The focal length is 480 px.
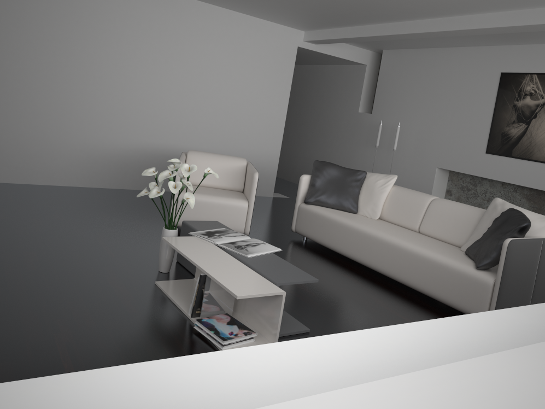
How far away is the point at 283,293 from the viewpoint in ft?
8.42

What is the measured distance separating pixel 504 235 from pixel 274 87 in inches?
167

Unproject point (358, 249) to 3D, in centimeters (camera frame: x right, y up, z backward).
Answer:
(75, -39, -425)

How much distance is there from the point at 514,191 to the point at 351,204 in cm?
242

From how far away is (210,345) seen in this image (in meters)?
2.55

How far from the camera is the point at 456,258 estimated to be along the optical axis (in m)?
3.61

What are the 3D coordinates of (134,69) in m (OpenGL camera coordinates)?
(-1.68, 1.64, -5.71)

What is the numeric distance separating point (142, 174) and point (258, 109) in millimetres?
3777

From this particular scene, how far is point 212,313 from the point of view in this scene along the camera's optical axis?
2.80m

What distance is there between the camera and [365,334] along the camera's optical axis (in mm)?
832

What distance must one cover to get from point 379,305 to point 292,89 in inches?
258

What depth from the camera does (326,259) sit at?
4.44m

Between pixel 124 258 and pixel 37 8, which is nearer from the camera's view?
pixel 124 258

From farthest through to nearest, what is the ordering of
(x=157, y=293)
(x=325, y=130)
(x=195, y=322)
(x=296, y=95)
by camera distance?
(x=296, y=95) > (x=325, y=130) > (x=157, y=293) > (x=195, y=322)

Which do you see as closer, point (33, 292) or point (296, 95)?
point (33, 292)

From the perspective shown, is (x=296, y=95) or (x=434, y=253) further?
(x=296, y=95)

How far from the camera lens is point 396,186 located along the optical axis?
4.82 metres

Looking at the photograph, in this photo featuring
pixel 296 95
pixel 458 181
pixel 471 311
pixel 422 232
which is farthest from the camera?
pixel 296 95

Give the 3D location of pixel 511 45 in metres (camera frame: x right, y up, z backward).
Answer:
(2.87, 1.91, -5.59)

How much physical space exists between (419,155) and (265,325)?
15.6ft

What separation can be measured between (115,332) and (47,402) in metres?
2.11

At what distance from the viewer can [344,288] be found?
148 inches

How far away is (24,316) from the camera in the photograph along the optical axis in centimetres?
252
